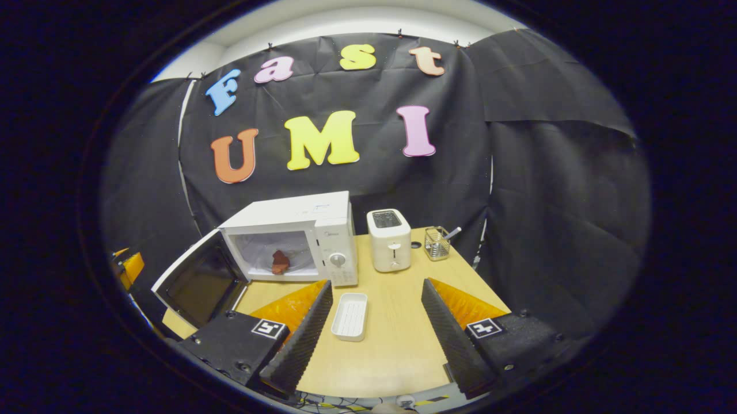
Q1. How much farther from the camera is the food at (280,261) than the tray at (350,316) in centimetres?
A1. 17.8

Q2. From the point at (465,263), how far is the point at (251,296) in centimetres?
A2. 78.3

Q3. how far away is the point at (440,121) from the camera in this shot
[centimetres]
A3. 79.9

